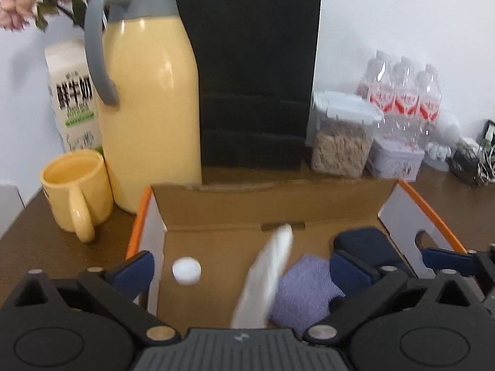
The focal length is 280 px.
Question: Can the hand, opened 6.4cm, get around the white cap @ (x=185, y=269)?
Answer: Yes.

